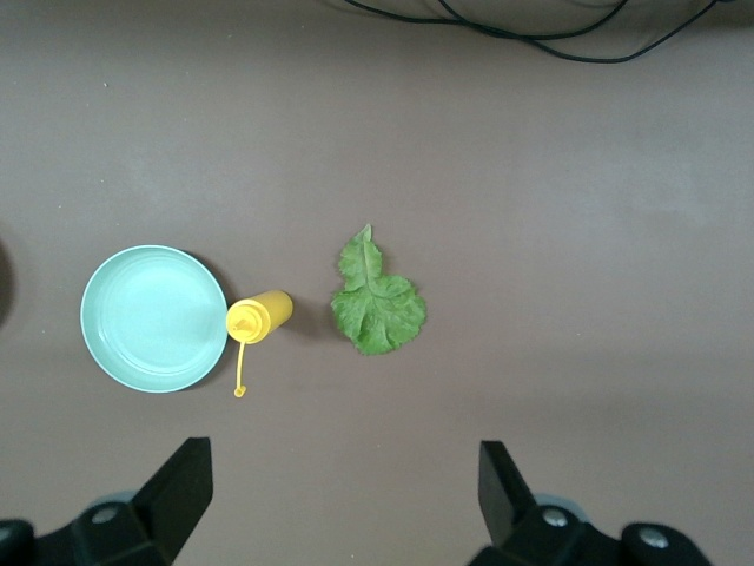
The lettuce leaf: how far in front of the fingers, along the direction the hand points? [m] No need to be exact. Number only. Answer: 0.44
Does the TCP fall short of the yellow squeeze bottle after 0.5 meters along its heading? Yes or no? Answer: No
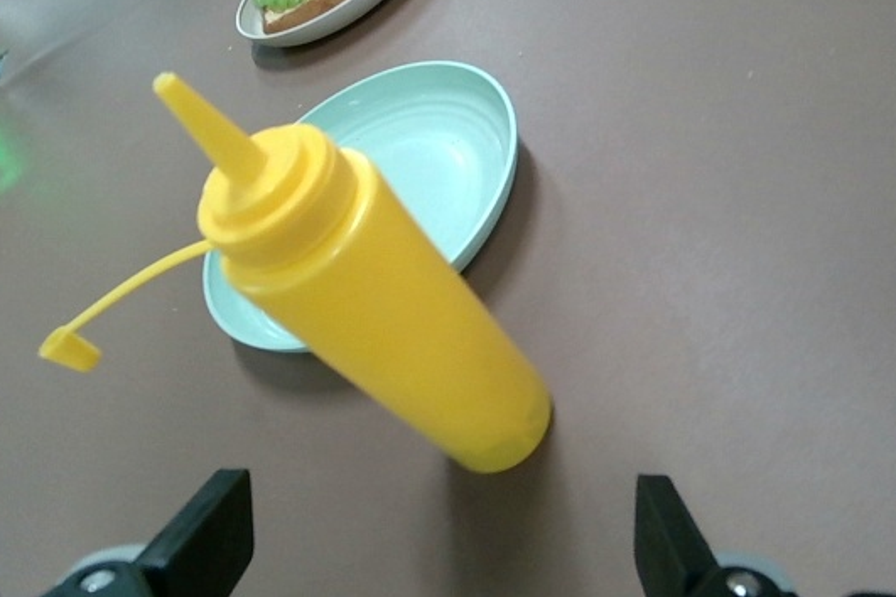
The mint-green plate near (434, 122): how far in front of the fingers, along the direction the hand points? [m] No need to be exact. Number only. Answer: 0.24
